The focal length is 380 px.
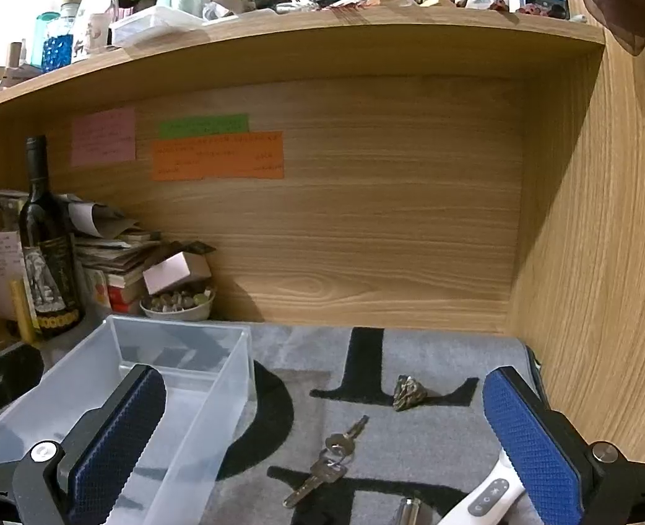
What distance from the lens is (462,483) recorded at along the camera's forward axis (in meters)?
0.248

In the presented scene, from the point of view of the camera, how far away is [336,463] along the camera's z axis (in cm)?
28.0

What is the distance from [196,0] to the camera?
35.4cm

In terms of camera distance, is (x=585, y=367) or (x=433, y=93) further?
(x=433, y=93)

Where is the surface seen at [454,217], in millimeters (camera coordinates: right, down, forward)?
(172, -58, 477)

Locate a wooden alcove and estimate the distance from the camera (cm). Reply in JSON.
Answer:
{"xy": [382, 238], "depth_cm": 50.2}

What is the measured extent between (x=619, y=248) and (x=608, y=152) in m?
0.077

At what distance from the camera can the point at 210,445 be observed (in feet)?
0.826

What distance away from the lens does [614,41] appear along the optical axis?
187 mm

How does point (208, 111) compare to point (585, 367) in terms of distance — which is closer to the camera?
point (585, 367)

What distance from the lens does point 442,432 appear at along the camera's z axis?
30.9cm

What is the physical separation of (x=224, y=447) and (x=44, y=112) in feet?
1.794

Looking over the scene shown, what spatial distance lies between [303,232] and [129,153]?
305 mm

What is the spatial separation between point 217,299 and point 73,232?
0.240 metres

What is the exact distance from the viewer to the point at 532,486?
2.70 inches

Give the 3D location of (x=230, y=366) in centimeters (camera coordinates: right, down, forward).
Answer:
(-7.6, 8.6, 30.4)

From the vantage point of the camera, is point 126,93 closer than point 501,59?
No

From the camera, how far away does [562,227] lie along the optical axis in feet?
1.069
